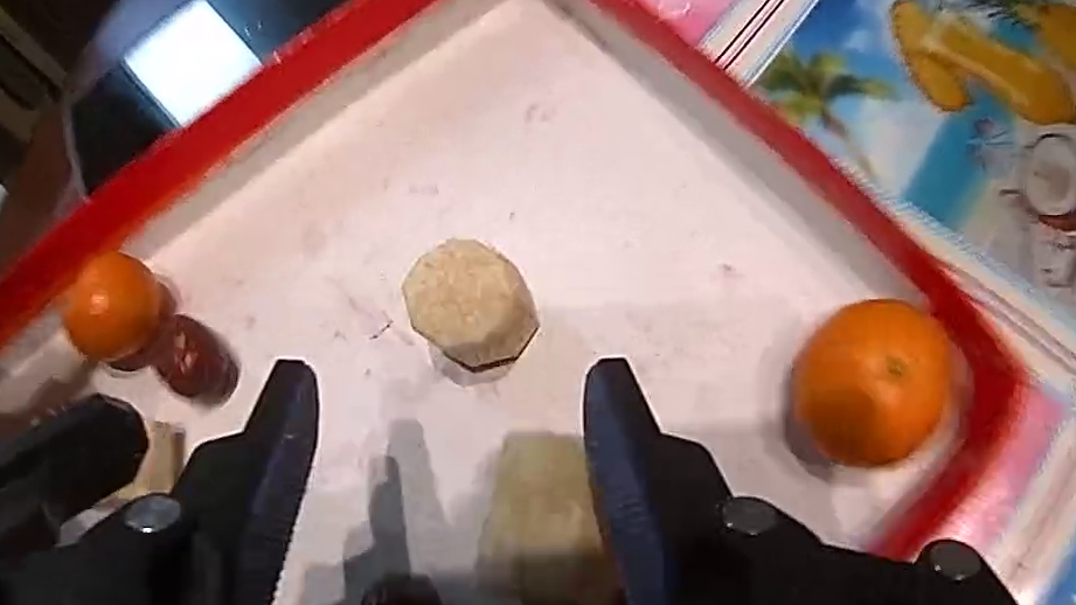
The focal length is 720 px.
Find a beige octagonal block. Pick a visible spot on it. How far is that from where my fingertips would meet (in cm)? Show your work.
Where the fingertips would meet: at (452, 397), depth: about 12.9 cm
Beige octagonal block: at (470, 307), depth: about 15.4 cm
Ahead = object depth - fingertip depth = 15.4 - 12.9 = 2.5 cm
Right of the fingertips: about 0.4 cm
Down from the fingertips: about -1.3 cm
Distance = sqrt(ahead^2 + right^2 + down^2) = sqrt(2.5^2 + 0.4^2 + (-1.3)^2) = 2.8 cm
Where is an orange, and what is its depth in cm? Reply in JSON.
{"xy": [873, 383], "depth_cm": 12.0}
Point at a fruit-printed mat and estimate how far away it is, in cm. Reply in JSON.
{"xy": [1040, 85], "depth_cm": 16.5}
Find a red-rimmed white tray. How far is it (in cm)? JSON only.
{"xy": [684, 60], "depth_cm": 17.7}
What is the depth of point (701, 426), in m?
0.15
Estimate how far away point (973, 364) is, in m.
0.12
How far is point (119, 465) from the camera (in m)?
0.11
